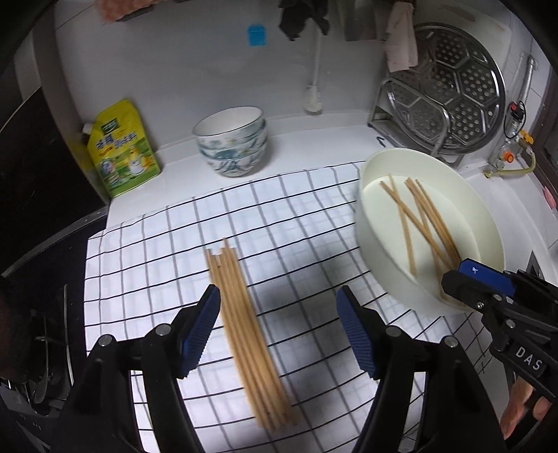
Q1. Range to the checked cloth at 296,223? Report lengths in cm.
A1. about 31.6 cm

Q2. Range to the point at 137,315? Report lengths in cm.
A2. about 22.8 cm

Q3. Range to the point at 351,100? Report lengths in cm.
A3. about 44.4 cm

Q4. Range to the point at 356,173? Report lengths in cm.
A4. about 35.9 cm

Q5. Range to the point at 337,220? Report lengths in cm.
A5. about 32.2 cm

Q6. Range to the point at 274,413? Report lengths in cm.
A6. about 17.3 cm

